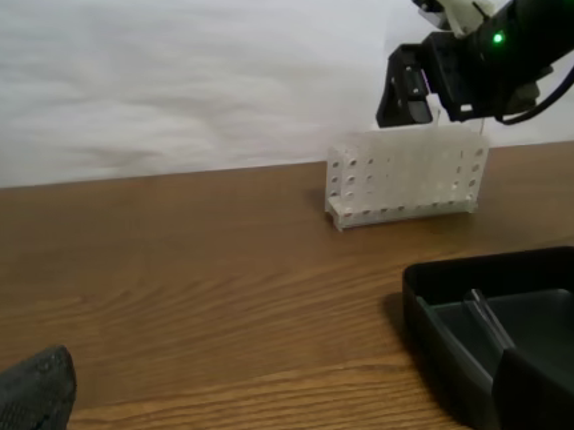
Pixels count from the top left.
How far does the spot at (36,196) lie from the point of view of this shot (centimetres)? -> Looks like 55.9 cm.
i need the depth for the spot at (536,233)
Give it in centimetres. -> Estimated at 48.8 cm.
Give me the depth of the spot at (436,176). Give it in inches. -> 19.5 in or so.
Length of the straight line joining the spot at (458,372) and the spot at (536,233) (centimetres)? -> Looks like 28.1 cm.
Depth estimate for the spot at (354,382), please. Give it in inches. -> The depth is 12.1 in.
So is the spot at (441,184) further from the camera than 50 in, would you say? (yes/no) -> no
